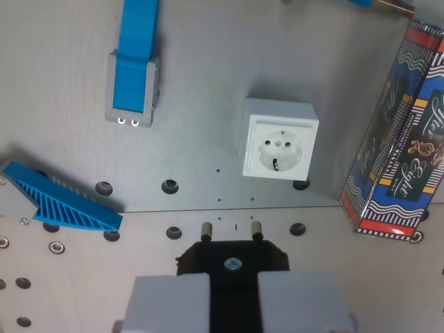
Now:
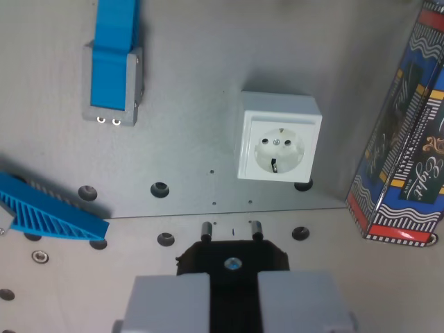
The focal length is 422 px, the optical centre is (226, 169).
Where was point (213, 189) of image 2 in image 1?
[218, 186]
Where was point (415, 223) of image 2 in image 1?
[401, 218]
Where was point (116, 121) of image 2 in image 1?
[135, 122]
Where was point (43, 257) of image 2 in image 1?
[59, 248]
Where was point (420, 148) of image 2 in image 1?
[405, 151]
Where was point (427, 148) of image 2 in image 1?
[412, 150]
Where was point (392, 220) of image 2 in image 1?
[380, 215]
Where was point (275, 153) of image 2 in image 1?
[276, 154]
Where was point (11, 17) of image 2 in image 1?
[42, 27]
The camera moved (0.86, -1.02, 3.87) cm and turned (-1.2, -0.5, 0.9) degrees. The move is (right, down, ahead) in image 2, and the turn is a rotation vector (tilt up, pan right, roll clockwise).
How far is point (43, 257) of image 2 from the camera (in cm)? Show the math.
Same point in image 1: (59, 248)
Lens distortion: small
With the camera's turn undone = (59, 248) rotated by (1.2, 0.5, -0.9) degrees = (65, 241)
Disparity in x = 65 - 43 = 22 px
Pixels from centre = 65 - 226 = -161 px
Depth = (focal length * move right - pixels from centre * move ahead) / disparity = (422 * 0.86 - (-161) * 3.87) / 22 = (362.92 - (-623.07)) / 22 = 985.99 / 22 = 44.8 cm
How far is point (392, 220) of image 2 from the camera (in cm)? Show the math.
Same point in image 1: (380, 215)
Lens distortion: small
With the camera's turn undone = (380, 215) rotated by (1.2, 0.5, -0.9) degrees = (385, 204)
Disparity in y = 204 - 220 = -16 px
Pixels from centre = 204 - 169 = 35 px
Depth = (focal length * move down - pixels from centre * move ahead) / disparity = (422 * (-1.02) - 35 * 3.87) / (-16) = (-430.44 - 135.45) / (-16) = -565.89 / (-16) = 35.4 cm
